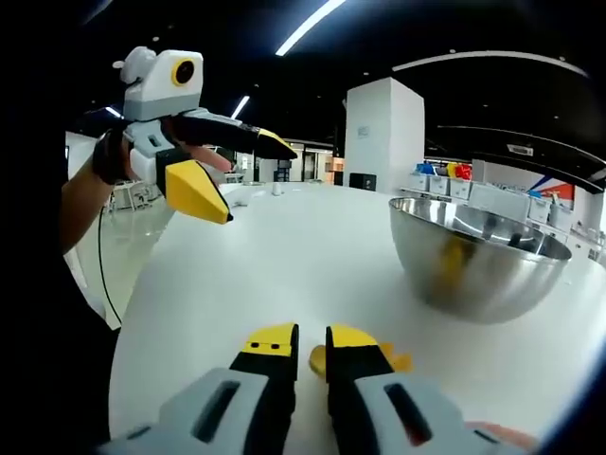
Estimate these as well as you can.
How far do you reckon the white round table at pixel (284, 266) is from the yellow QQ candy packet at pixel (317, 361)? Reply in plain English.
Estimated: 13.9 centimetres.
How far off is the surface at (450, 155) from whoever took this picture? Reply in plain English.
547.5 centimetres or so.
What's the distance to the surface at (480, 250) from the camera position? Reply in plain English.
Looks like 7.4 centimetres.
